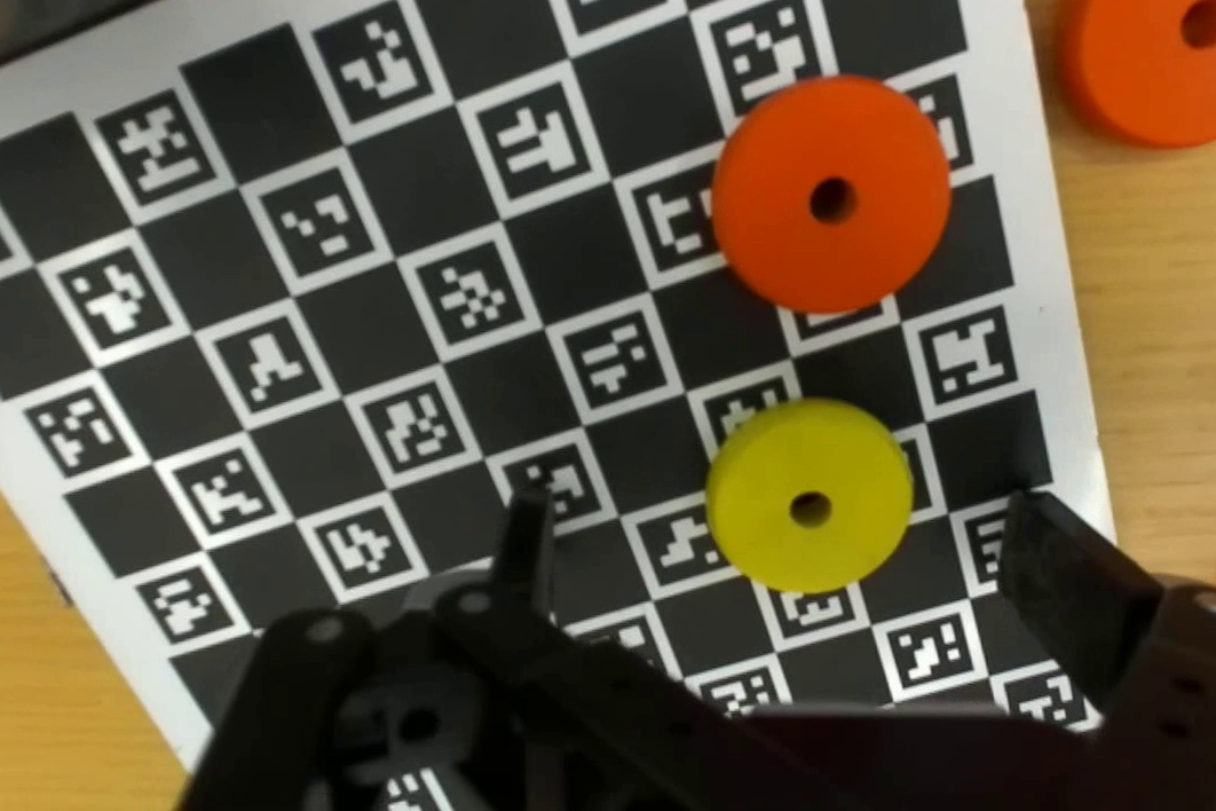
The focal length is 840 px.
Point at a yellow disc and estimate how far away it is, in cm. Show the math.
Position in the image: (802, 457)
Opposite edges: (705, 495), (914, 495)
Apparent size = 914 - 705 = 209 px
Physical size ~ 3.7 cm
Distance = focal length * physical size / apparent size = 840 * 3.7 / 209 = 14.9 cm
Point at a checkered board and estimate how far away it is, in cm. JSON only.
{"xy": [377, 320], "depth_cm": 15.0}
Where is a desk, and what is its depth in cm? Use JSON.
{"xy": [1157, 284], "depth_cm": 15.2}
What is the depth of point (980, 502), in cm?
16.1
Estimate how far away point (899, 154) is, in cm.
12.9
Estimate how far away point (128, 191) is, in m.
0.143
